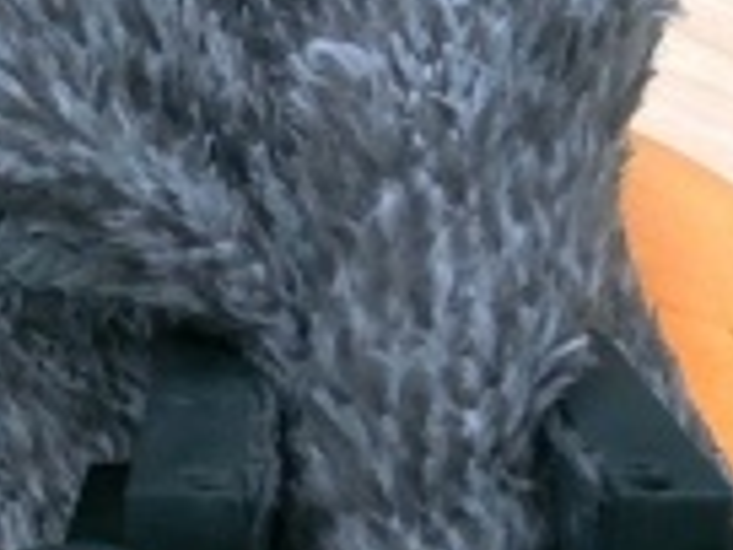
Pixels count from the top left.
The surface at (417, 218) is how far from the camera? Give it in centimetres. Around 8.5 centimetres
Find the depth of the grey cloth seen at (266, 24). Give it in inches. Around 3.7 inches
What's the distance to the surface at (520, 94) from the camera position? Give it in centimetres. Around 8.8 centimetres
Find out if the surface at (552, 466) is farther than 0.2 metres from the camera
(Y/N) N
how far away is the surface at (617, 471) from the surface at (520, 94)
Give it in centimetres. Around 2.9 centimetres
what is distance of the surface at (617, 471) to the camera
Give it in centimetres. Around 7.7 centimetres
